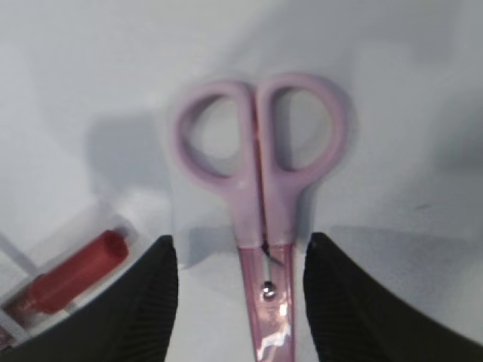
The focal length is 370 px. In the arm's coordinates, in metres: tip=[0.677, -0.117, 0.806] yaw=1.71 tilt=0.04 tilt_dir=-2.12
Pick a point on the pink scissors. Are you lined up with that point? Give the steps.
Pink scissors: at (260, 196)
Spot straight below the gripper: (239, 240)
Error right in the picture ≈ 0.007 m
Error up in the picture ≈ 0.015 m
Picture right, in the arm's axes = (cos(yaw), sin(yaw)) = (cos(1.71), sin(1.71)) = (-0.139, 0.990)
Picture up, in the arm's axes = (-sin(yaw), cos(yaw)) = (-0.990, -0.139)
Move = error right × picture right + error up × picture up = 0.007 × (-0.139, 0.990) + 0.015 × (-0.990, -0.139) = (-0.016, 0.005) m
Target = tip + move = (0.677, -0.117) + (-0.016, 0.005) = (0.661, -0.112) m
Length of the move = √((-0.016)² + 0.005²) = 0.017 m
Lined up (within 0.02 m)? 0.017 < 0.02, so yes
